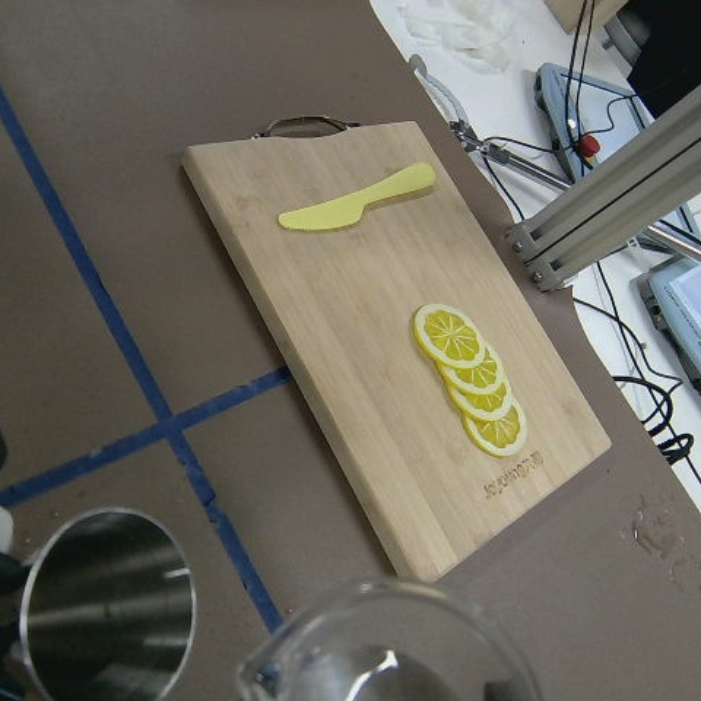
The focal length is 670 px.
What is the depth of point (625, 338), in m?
0.837
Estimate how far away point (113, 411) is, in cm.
37.8
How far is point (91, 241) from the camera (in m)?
0.417
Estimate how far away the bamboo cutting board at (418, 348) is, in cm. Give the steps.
Physical span ≈ 32.1 cm
Edges: (307, 138), (510, 520)
Apparent span = √((510 − 307)² + (520 − 138)²) = 433 px
Depth = focal length × physical span / apparent span = 670 × 32.1 / 433 = 49.7 cm
